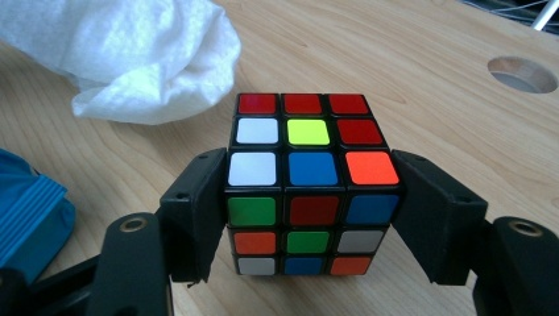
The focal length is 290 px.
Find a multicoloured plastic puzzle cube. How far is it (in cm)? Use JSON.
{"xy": [313, 190], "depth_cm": 7.6}
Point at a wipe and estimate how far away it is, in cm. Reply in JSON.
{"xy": [147, 53], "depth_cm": 11.8}
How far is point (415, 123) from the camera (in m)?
0.19
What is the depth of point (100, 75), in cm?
11.6
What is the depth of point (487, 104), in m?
0.20
